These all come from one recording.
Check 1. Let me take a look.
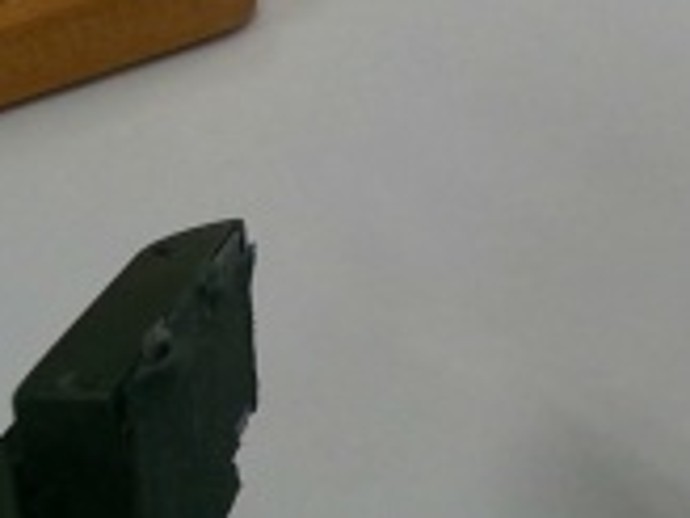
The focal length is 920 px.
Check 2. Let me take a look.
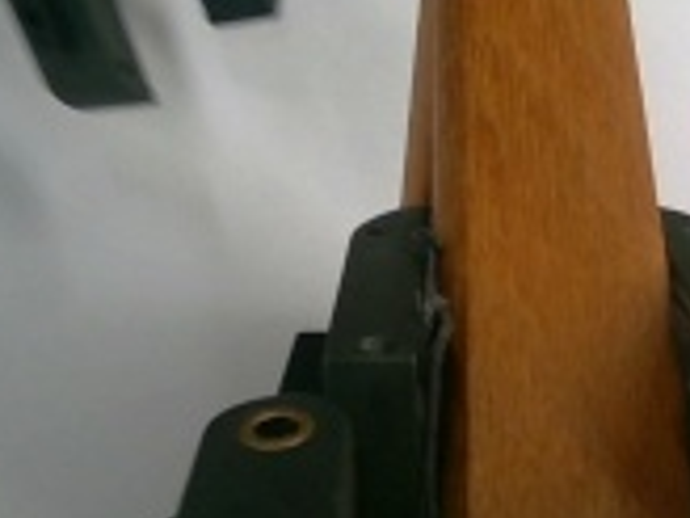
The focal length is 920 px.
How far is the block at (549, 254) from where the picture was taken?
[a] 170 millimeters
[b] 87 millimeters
b
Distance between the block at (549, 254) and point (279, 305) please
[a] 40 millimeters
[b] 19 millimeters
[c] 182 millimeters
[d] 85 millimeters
c
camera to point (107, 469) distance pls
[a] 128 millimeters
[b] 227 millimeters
b
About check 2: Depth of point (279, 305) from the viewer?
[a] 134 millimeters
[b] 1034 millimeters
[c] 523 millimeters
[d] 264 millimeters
d
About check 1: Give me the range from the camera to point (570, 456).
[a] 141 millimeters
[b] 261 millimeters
a
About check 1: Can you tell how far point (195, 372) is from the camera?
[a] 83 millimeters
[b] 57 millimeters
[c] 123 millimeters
a
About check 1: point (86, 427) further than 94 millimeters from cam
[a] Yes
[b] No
b
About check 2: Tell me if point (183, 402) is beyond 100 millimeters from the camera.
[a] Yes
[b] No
a
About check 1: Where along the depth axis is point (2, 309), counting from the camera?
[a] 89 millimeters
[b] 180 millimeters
b
